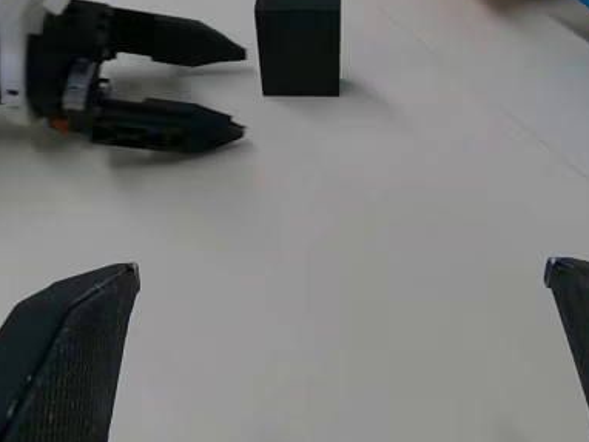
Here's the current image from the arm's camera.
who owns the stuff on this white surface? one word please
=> unknown
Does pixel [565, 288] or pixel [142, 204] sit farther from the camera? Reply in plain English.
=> pixel [142, 204]
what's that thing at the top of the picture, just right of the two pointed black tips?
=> a black block
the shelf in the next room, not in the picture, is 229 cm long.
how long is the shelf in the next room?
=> the shelf in the next room is 229 cm long.
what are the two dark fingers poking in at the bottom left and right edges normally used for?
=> gripping and picking things up
